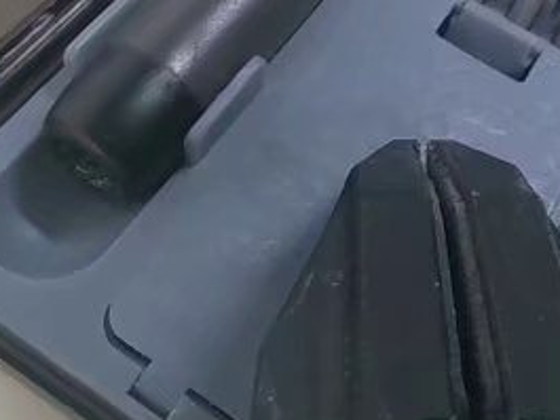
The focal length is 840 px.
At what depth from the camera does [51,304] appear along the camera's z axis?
9.5cm

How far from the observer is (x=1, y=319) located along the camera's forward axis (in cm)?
9.4

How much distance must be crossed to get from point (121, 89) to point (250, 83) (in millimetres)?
18

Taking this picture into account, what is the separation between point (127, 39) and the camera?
3.96 inches

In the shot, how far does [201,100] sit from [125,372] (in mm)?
33

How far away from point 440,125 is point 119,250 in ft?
0.14

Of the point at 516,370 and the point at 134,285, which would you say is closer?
the point at 516,370

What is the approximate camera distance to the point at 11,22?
12.4cm

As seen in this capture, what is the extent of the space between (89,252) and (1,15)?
46 mm

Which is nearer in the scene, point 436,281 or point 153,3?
point 436,281

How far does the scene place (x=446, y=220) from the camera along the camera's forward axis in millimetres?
77

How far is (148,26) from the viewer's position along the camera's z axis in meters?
0.10

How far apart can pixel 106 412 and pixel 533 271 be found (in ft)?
0.16

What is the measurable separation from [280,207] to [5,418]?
0.138ft

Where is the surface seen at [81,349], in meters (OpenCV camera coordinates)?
(-0.021, 0.015, 0.093)

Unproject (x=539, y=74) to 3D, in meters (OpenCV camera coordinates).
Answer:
(0.037, -0.019, 0.115)

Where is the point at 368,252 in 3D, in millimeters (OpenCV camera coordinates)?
(8, 3, 71)

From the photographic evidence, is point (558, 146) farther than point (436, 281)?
Yes

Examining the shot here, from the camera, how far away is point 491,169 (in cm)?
8.8

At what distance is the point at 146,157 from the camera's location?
9.9 centimetres

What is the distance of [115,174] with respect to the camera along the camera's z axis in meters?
0.10
